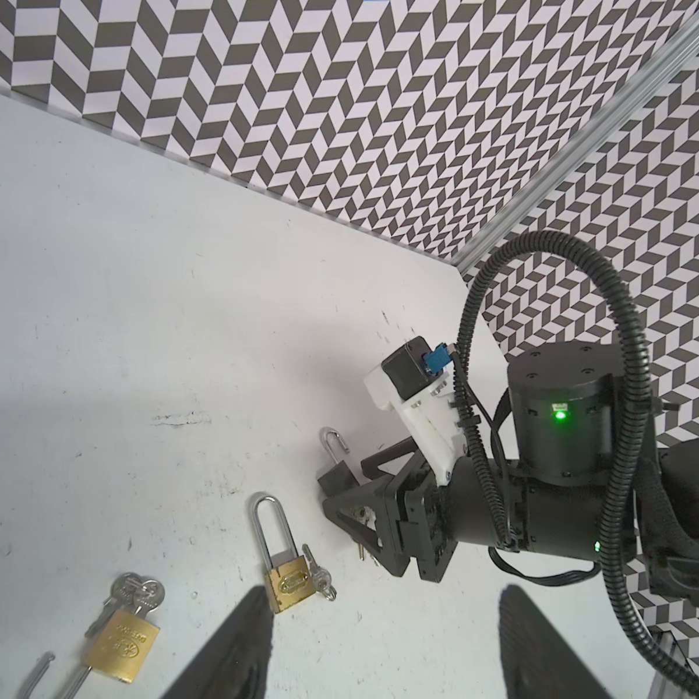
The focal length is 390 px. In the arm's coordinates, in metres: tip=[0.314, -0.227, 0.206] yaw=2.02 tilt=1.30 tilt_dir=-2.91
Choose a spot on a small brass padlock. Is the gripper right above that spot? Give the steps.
Small brass padlock: pixel (120, 644)
Going straight down, the gripper lands: below the picture
Gap right in the picture ~ -0.024 m
Gap up in the picture ~ 0.021 m
Picture right, in the arm's axes = (cos(yaw), sin(yaw)) = (cos(2.02), sin(2.02)) = (-0.434, 0.901)
Picture up, in the arm's axes = (-sin(yaw), cos(yaw)) = (-0.901, -0.434)
Move = gap right * picture right + gap up * picture up = -0.024 * (-0.434, 0.901) + 0.021 * (-0.901, -0.434) = (-0.009, -0.031) m
New position = tip + move = (0.314, -0.227) + (-0.009, -0.031) = (0.305, -0.258) m
Length of the move = sqrt((-0.009)**2 + (-0.031)**2) = 0.032 m
Lined up (within 0.02 m)? 0.032 >= 0.02, so no
